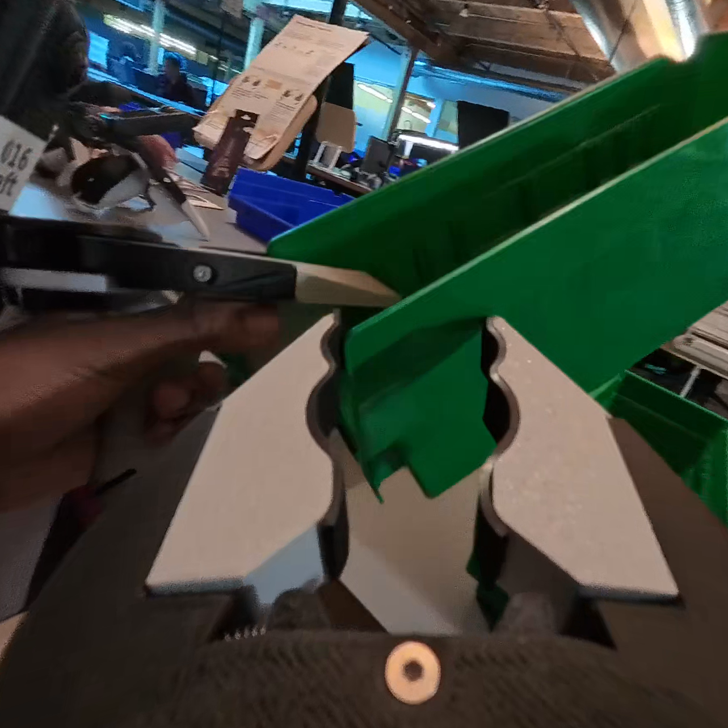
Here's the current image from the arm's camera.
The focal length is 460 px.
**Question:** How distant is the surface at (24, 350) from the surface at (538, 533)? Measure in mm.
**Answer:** 173 mm

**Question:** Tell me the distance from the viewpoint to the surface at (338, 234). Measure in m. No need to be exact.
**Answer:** 0.22 m

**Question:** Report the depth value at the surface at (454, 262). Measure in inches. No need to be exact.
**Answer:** 9 in

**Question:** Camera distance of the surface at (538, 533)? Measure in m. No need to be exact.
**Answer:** 0.07 m

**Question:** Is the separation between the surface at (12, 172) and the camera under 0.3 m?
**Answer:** Yes

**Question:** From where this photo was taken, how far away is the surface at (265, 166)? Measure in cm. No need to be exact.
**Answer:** 113 cm

